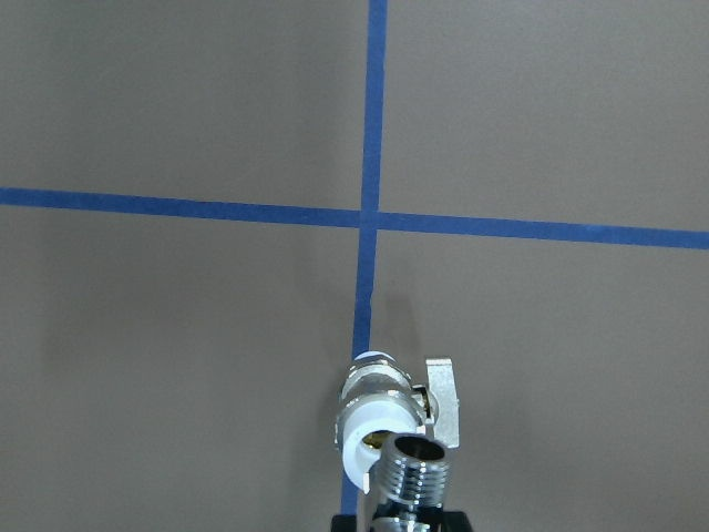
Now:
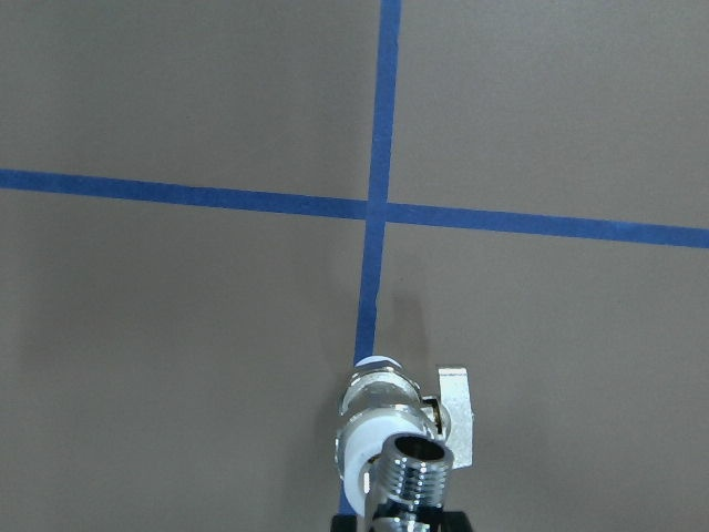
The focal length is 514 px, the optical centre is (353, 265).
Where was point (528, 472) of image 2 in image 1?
[513, 454]
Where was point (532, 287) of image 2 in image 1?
[511, 286]
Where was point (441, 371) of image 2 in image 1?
[428, 362]
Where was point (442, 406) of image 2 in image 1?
[430, 393]
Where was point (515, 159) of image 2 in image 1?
[493, 170]
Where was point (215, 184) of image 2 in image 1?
[222, 199]
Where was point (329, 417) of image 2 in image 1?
[330, 406]
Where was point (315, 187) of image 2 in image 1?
[312, 200]
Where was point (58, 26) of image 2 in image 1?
[77, 59]
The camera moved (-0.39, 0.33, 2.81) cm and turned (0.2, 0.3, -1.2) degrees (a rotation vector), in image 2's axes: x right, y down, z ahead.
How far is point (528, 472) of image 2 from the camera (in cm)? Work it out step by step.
Match in image 1: (513, 454)
Lens distortion: small
With the camera's turn undone = (513, 454) rotated by (-0.2, -0.3, 1.2) degrees = (506, 459)
Disparity in x = 506 - 528 = -22 px
Pixels from centre = 506 - 353 = 153 px
Depth = (focal length × move right - pixels from centre × move ahead) / disparity = (514 × (-0.39) - 153 × 2.81) / (-22) = (-200.46 - 429.93) / (-22) = -630.39 / (-22) = 28.7 cm
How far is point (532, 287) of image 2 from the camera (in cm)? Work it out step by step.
Match in image 1: (511, 286)
Lens distortion: small
With the camera's turn undone = (511, 286) rotated by (-0.2, -0.3, 1.2) degrees = (508, 291)
Disparity in x = 508 - 532 = -24 px
Pixels from centre = 508 - 353 = 155 px
Depth = (focal length × move right - pixels from centre × move ahead) / disparity = (514 × (-0.39) - 155 × 2.81) / (-24) = (-200.46 - 435.55) / (-24) = -636.01 / (-24) = 26.5 cm
